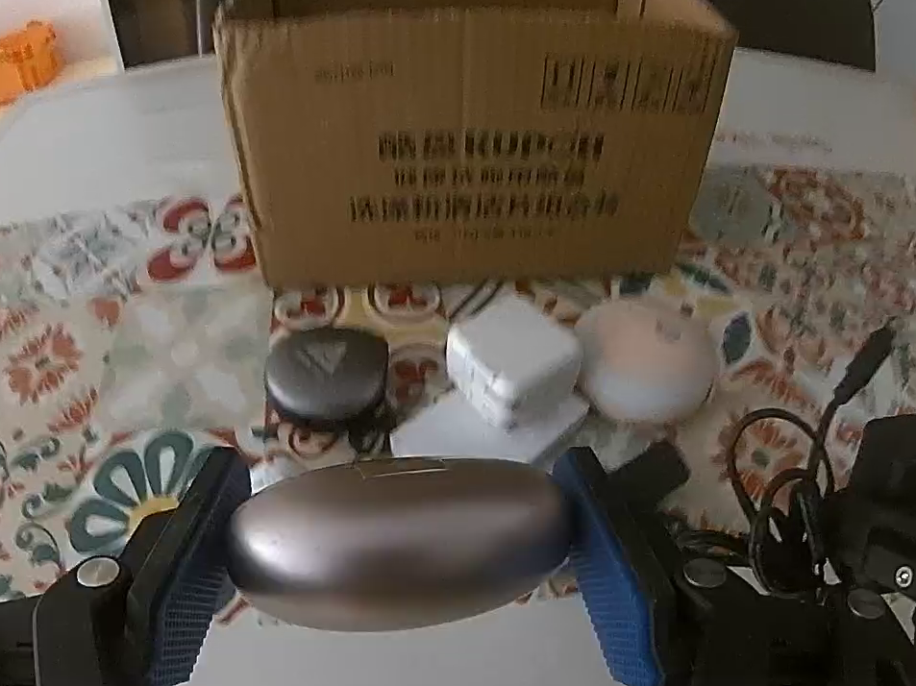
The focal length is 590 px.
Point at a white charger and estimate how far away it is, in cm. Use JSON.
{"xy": [513, 371], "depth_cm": 22.5}
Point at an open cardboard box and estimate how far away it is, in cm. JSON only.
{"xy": [475, 116], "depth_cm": 23.7}
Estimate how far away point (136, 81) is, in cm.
57.7
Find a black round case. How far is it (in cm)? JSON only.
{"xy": [326, 376], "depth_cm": 24.9}
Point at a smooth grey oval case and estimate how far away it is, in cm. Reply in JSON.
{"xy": [398, 544], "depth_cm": 8.8}
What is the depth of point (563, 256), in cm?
30.2
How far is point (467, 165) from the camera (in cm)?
25.6
